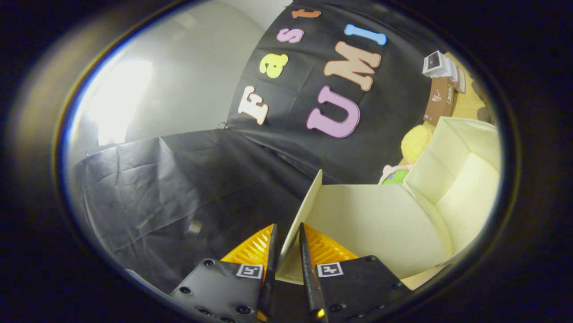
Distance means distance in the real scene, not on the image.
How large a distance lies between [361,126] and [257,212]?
796mm

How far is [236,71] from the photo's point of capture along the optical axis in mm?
1012

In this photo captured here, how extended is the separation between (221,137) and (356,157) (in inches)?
41.27

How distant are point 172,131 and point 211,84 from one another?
23.54 inches

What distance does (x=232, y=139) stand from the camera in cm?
112.4

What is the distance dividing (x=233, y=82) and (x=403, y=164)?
1.497 m

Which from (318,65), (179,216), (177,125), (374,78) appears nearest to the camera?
(179,216)

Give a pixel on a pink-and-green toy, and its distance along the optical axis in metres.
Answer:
(393, 175), 0.427 metres

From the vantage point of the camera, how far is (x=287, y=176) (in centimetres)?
91.2

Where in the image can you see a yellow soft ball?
(416,141)

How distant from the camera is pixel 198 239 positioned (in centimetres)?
41.9

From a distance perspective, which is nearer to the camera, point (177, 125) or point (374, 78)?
point (374, 78)

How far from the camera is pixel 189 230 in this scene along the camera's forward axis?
0.430 metres

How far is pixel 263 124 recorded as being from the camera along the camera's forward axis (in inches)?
43.42

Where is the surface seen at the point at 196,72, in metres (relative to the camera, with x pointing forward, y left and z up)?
(0.770, 0.788, 0.916)

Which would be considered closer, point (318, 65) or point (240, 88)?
point (318, 65)

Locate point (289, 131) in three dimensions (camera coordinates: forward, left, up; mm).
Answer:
(1018, 5, 295)

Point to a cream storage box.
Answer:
(465,192)

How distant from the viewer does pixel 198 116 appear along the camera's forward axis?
1.097 metres

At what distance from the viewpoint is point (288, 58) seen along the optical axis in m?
0.779
